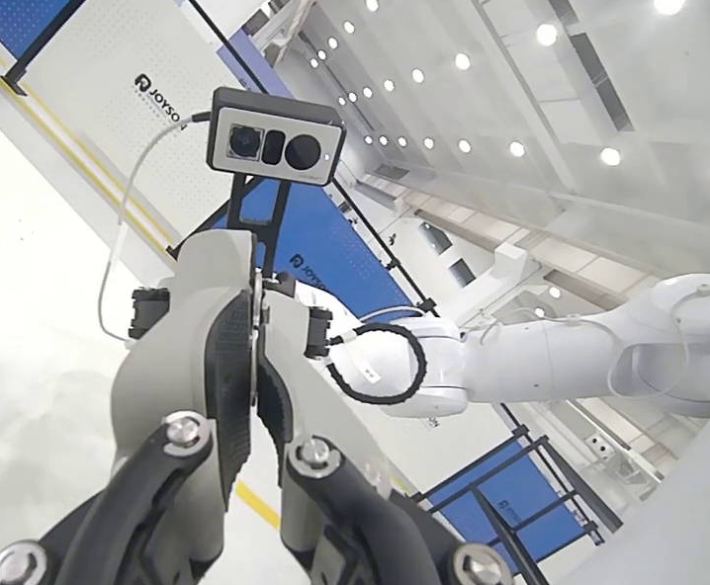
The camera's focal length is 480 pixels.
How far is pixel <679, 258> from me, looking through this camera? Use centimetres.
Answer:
856.0 cm
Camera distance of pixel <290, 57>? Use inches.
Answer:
394.9 in
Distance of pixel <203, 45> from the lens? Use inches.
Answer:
108.4 in
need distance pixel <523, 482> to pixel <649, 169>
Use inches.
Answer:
272.3 in
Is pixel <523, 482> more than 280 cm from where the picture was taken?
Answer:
yes
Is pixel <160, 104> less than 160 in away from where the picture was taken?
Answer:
yes
